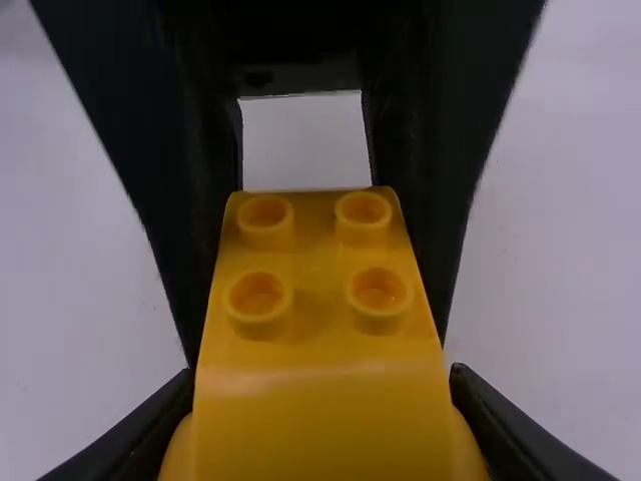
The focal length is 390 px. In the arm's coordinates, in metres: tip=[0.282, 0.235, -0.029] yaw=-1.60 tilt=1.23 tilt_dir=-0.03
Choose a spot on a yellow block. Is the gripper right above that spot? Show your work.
Yellow block: at (322, 378)
Where the gripper would land: (324, 389)
Error right in the image ≈ 0.000 m
Error up in the image ≈ -0.019 m (as if seen from straight overhead; perspective puts the point's pixel above the landing spot)
Image right, in the arm's axes = (cos(yaw), sin(yaw)) = (cos(-1.60), sin(-1.60)) = (-0.029, -1.000)
Image up, in the arm's axes = (-sin(yaw), cos(yaw)) = (1.000, -0.029)
Move = error right · image right + error up · image up = 0.000 · (-0.029, -1.000) + (-0.019) · (1.000, -0.029) = (-0.019, 0.001) m
Target = tip + move = (0.282, 0.235) + (-0.019, 0.001) = (0.263, 0.236) m
Length of the move = √((-0.019)² + 0.001²) = 0.019 m
Lined up (within 0.02 m)? 0.019 < 0.02, so yes
